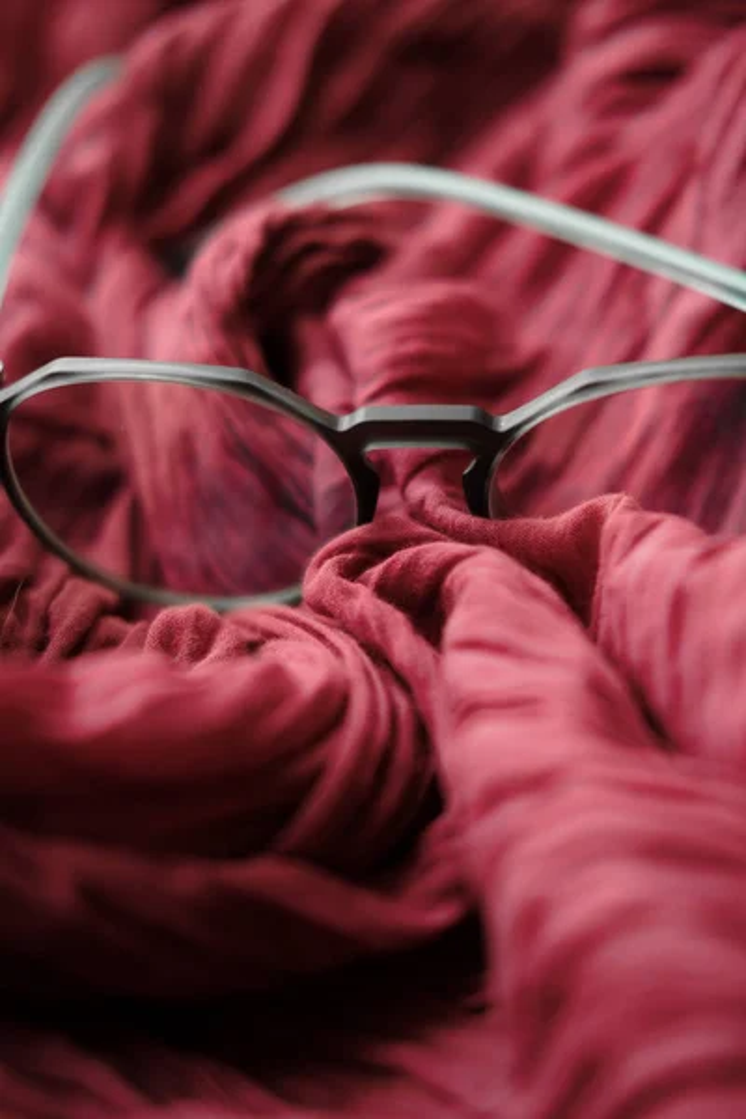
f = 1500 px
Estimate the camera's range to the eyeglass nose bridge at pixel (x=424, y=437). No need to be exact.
20 centimeters
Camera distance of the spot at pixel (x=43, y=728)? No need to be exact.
15 centimeters
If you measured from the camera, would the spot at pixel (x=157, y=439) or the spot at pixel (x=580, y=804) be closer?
The spot at pixel (x=580, y=804)
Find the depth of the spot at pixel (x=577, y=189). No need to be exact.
24 centimeters
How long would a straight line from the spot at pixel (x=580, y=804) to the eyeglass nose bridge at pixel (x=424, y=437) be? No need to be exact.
7 centimeters
